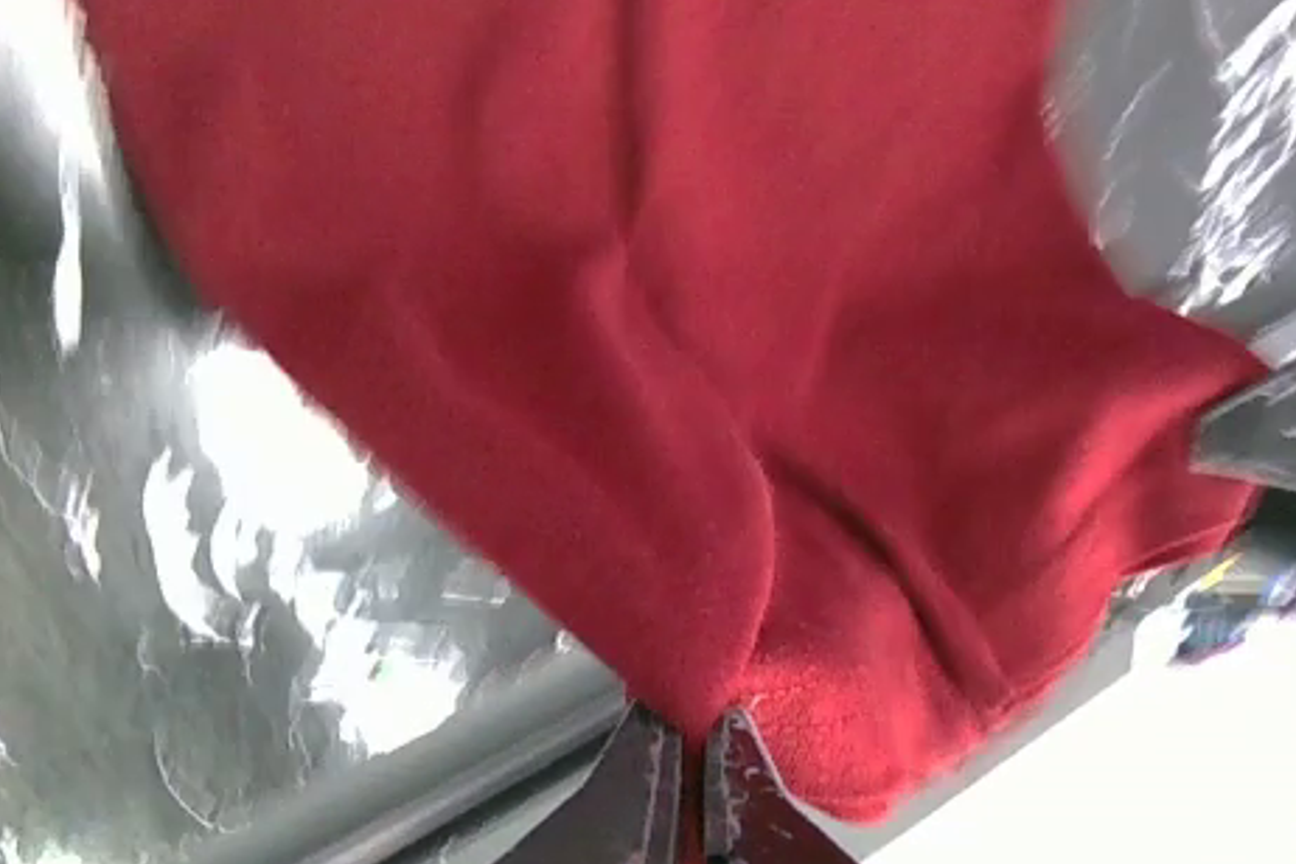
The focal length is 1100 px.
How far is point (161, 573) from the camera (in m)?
0.221
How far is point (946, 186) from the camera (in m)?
0.269
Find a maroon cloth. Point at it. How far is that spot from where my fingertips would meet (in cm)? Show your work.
Where the fingertips would meet: pixel (697, 727), depth ≈ 14.9 cm
Maroon cloth: pixel (655, 217), depth ≈ 23.1 cm
Ahead = object depth − fingertip depth = 23.1 − 14.9 = 8.2 cm
Right of the fingertips ≈ -1.0 cm
Down from the fingertips ≈ -9.7 cm
Straight-line distance = √(ahead² + right² + down²) = √(8.2² + (-1.0)² + (-9.7)²) = 12.7 cm
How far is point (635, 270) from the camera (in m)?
0.233
